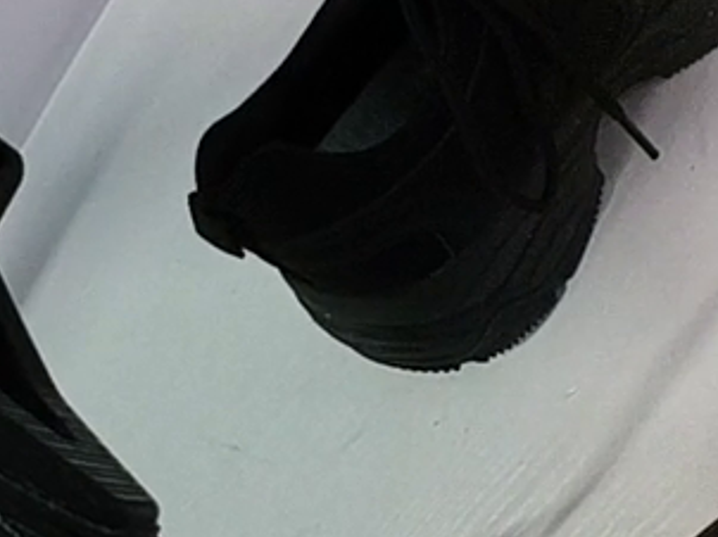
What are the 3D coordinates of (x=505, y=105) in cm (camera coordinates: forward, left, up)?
(21.5, -3.9, 4.4)

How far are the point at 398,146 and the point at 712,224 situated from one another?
106mm

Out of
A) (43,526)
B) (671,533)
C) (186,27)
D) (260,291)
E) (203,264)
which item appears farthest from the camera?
(186,27)

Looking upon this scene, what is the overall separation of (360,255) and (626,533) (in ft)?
0.380

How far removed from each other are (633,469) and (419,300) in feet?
0.274

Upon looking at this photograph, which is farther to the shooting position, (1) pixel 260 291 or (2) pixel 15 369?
(1) pixel 260 291

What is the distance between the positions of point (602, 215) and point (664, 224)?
0.075 ft

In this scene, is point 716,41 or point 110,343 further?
point 110,343

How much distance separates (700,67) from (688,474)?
13.2cm

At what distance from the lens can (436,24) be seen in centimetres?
20.5

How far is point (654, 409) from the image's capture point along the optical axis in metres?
0.238

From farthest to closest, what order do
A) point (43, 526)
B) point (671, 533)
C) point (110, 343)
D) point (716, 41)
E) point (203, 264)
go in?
point (110, 343) → point (203, 264) → point (716, 41) → point (671, 533) → point (43, 526)

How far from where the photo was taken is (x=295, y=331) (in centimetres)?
34.4

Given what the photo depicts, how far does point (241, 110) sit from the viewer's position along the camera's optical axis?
0.759 feet

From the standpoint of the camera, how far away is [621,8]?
21.9 cm

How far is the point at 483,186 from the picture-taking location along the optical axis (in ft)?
0.745

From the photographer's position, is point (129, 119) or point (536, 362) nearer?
point (536, 362)

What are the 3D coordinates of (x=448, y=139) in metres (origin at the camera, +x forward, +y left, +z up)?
(0.212, -0.023, 0.034)

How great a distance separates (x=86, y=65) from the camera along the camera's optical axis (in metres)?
0.550

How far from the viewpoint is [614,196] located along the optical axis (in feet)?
0.875

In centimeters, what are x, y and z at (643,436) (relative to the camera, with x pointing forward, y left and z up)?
(23.8, -8.8, -4.9)

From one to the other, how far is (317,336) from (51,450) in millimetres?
241

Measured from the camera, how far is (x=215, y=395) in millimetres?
365
